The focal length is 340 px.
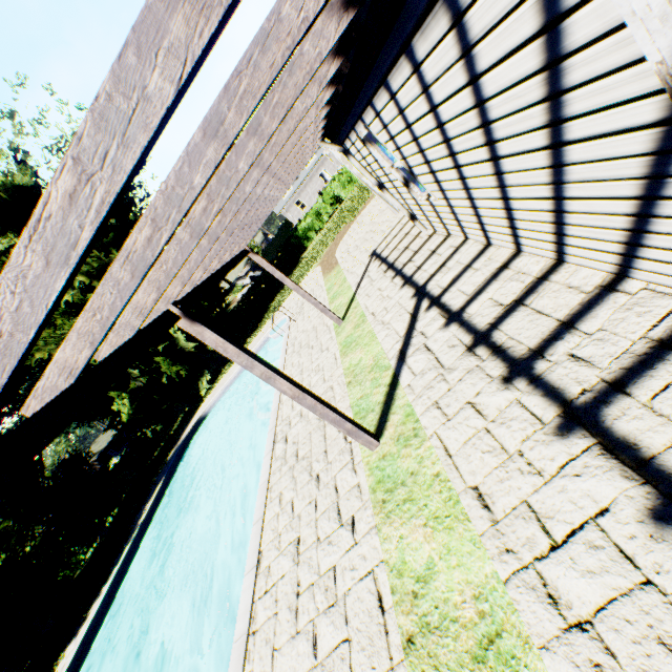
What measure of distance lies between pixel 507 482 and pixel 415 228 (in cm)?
725

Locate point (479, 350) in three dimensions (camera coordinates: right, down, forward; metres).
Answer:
(1.70, 0.17, 3.99)

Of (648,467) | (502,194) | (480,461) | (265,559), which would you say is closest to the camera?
(648,467)

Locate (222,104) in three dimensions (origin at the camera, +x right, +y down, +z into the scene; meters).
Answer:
(-0.55, -1.12, 1.62)

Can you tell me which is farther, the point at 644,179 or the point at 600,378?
the point at 600,378

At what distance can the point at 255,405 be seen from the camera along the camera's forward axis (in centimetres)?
1833

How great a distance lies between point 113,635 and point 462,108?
16.6 m

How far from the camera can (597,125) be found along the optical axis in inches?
73.3

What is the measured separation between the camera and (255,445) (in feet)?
51.1

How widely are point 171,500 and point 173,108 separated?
61.3ft

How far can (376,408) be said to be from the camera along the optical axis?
5016mm

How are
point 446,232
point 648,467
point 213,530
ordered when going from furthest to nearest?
point 213,530 > point 446,232 > point 648,467

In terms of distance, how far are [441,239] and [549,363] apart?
14.5 feet

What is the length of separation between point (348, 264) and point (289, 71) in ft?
34.4

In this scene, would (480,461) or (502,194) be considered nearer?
(480,461)

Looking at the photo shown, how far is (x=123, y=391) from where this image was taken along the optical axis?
21672mm

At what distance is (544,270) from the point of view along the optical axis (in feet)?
12.9

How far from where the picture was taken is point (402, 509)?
11.4ft

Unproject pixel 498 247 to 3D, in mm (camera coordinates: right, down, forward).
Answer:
(2422, -1324, 5016)

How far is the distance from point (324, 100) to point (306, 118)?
271mm

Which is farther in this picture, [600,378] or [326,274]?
[326,274]

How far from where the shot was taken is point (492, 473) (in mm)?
2904

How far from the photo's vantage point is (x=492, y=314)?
13.7 feet
